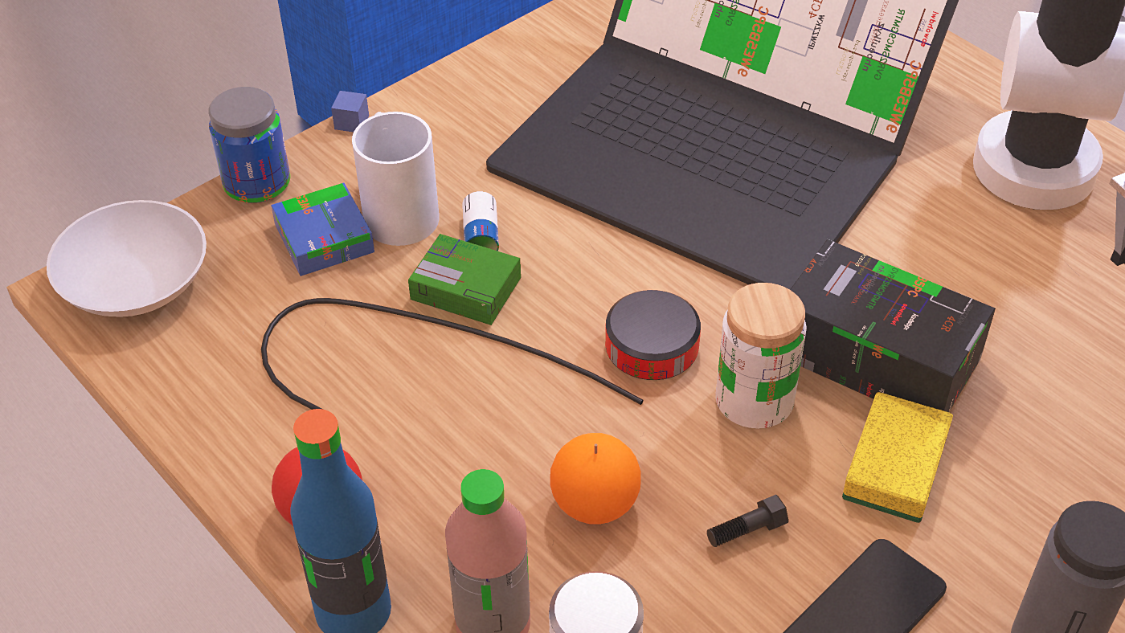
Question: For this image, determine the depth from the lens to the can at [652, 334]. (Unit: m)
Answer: 1.35 m

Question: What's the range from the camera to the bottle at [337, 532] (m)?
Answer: 1.07 m

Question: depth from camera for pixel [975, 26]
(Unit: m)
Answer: 2.89 m

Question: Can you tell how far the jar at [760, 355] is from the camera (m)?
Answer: 1.24 m

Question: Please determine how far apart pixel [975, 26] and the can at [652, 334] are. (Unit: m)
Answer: 1.79 m

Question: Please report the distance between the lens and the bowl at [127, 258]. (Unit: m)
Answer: 1.46 m

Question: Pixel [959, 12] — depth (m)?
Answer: 2.92 m

